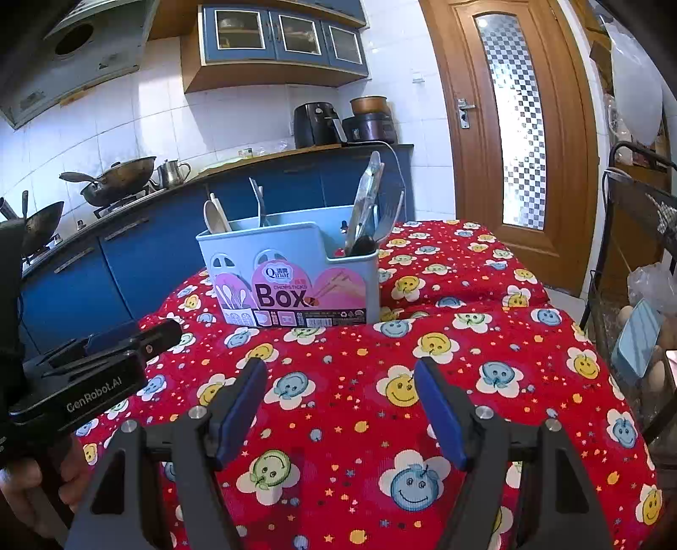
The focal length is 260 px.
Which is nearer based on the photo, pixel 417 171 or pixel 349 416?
pixel 349 416

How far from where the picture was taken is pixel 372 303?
25.3 cm

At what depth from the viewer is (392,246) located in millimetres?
416

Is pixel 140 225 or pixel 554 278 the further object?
pixel 554 278

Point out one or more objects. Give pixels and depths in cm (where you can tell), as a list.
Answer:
- wire rack [635,254]
- light blue utensil box [292,271]: 23.8 cm
- red flowered tablecloth [347,351]: 22.0 cm

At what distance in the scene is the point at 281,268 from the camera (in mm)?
238

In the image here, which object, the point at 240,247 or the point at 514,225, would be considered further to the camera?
the point at 514,225

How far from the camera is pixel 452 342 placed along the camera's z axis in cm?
20.4

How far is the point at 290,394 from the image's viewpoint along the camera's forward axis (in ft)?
0.615

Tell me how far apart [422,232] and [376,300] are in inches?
10.43

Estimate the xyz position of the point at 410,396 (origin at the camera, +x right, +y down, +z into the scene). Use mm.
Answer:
(49, 71, 166)

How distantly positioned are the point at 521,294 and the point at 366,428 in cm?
24.1

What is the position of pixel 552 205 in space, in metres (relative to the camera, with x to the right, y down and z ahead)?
(1.123, -0.463, 0.964)

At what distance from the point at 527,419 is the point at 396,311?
0.191m

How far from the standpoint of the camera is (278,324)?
0.273 metres

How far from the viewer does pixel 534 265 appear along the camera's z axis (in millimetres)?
1172

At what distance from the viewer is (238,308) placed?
0.903 feet

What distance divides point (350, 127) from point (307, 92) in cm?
43.0
